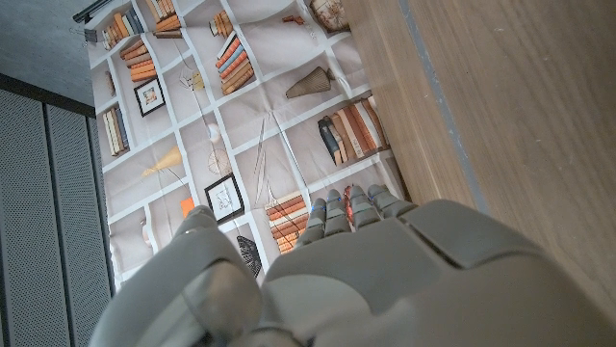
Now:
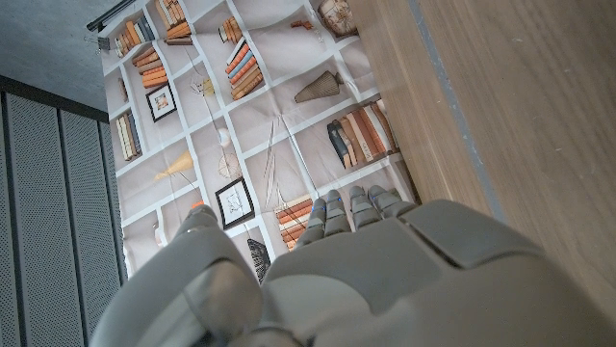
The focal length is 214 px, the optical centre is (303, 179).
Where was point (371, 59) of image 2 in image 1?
[362, 55]
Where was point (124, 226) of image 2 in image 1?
[111, 223]
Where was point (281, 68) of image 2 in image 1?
[272, 63]
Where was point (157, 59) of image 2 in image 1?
[145, 52]
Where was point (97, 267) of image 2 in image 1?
[84, 266]
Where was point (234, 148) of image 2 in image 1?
[224, 144]
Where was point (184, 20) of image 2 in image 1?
[174, 13]
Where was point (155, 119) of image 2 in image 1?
[143, 113]
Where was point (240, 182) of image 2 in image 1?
[230, 178]
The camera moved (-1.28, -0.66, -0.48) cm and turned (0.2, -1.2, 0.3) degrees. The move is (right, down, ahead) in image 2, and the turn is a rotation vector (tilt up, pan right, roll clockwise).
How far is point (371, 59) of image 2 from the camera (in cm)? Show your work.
Same point in image 1: (362, 55)
Lens distortion: small, but non-square pixels can throw off triangulation
Depth ≈ 52.9 cm
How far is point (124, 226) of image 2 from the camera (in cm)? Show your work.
Same point in image 1: (111, 223)
Lens distortion: small
Corrected for the turn = (111, 223) rotated by (-0.2, 1.2, -0.3) degrees = (119, 224)
Shift in x = 119 − 124 = -5 px, too small to triangulate
Depth ≈ 67.0 cm
